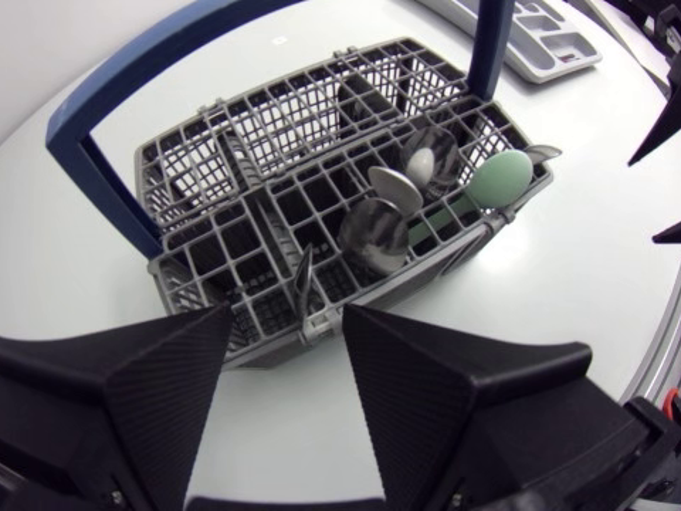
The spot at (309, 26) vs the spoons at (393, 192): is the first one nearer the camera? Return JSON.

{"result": false}

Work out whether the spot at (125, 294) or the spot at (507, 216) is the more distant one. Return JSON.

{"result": "spot at (125, 294)"}

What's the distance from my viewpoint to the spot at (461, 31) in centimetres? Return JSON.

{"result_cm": 38.8}

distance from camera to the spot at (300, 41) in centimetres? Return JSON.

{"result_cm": 37.6}

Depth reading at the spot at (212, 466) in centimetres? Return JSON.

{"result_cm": 20.5}

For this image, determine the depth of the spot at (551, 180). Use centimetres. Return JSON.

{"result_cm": 15.3}

